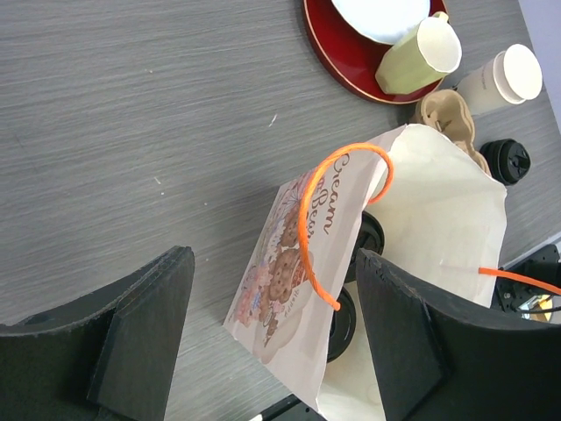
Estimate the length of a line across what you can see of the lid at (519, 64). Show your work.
Physical size ≈ 8.8 cm
Edges: (510, 46), (535, 96)
Apparent size = sqrt((535 - 510)^2 + (96 - 46)^2) = 56 px
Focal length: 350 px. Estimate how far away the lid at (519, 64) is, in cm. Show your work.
Distance from the camera = focal length * physical size / apparent size = 350 * 8.8 / 56 = 55.0 cm
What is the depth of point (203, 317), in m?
0.440
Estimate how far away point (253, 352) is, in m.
0.318
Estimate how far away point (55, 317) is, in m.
0.073
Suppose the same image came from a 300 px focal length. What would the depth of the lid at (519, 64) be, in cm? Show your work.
Distance from the camera = focal length * physical size / apparent size = 300 * 8.8 / 56 = 47.1 cm
